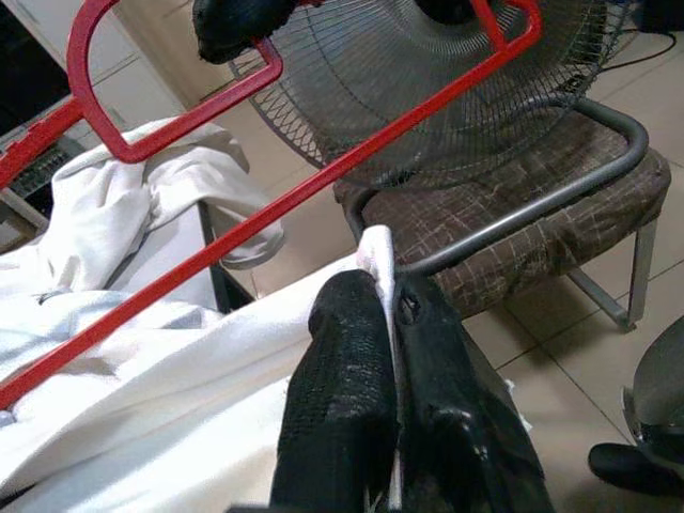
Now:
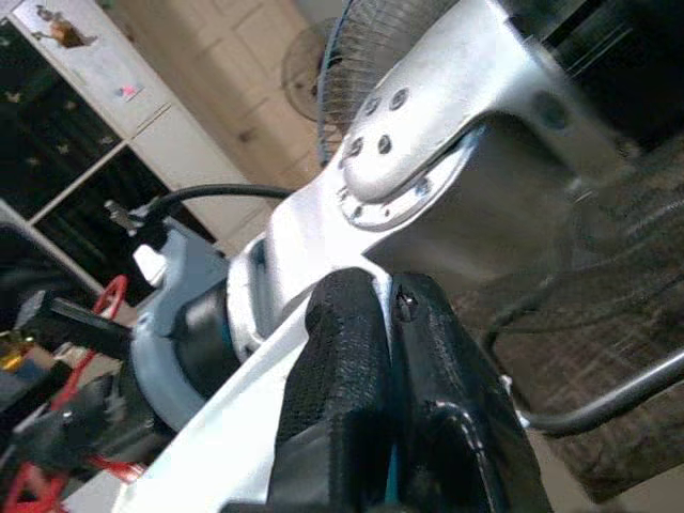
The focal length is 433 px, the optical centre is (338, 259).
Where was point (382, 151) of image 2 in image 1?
out of view
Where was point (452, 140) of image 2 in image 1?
out of view
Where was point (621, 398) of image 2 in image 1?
[456, 251]
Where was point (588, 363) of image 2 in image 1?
[436, 226]
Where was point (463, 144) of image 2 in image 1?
out of view
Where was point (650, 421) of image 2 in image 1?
[473, 270]
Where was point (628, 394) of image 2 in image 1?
[462, 249]
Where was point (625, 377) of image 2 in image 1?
[462, 237]
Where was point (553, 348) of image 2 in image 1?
[411, 213]
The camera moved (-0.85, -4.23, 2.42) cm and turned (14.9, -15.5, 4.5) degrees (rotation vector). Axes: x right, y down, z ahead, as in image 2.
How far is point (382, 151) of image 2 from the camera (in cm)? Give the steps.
Same point in image 1: out of view, so can't triangulate
Estimated depth ≈ 12.9 cm
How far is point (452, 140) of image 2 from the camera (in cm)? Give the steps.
Same point in image 1: out of view, so can't triangulate
Estimated depth ≈ 11.4 cm
